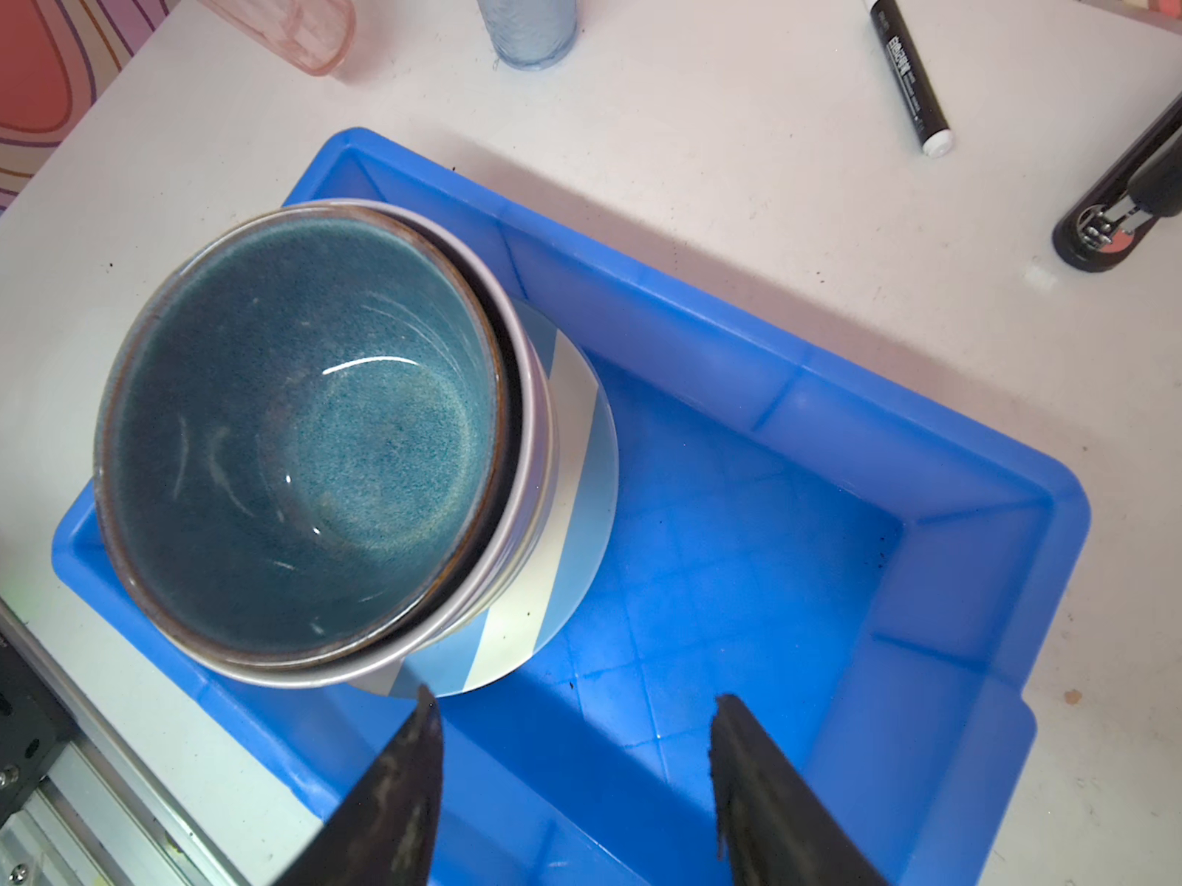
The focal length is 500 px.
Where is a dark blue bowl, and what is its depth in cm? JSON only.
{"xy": [303, 453], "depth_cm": 21.9}
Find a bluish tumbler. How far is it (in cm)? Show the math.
Pixel: (525, 35)
Edge pixels: (489, 34), (575, 34)
Size in the image = 575 − 489 = 86 px
Actual size ≈ 6.2 cm
Depth = focal length × actual size ÷ size in the image = 500 × 6.2 ÷ 86 = 36.0 cm
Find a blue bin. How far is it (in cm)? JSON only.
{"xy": [845, 548], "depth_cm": 26.5}
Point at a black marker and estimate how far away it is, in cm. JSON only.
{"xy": [928, 121], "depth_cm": 30.6}
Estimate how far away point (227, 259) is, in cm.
17.7
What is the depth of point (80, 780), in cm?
29.9
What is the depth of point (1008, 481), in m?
0.18
